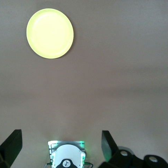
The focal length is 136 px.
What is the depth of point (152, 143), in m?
0.702
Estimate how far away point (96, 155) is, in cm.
74.4
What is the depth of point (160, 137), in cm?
68.7
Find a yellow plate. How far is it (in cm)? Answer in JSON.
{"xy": [50, 33], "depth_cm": 53.7}
